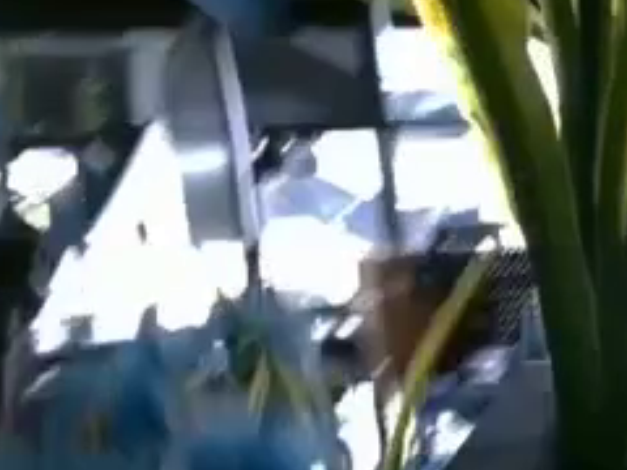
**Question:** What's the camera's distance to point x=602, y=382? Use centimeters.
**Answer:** 8.4 centimeters

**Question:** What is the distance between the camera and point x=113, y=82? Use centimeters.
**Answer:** 356.4 centimeters

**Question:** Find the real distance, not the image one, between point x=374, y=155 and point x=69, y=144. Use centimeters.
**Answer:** 116.4 centimeters

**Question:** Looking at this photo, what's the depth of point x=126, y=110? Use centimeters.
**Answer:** 354.8 centimeters

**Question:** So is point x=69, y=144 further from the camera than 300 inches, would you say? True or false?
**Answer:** false

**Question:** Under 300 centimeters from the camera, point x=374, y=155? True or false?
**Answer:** false

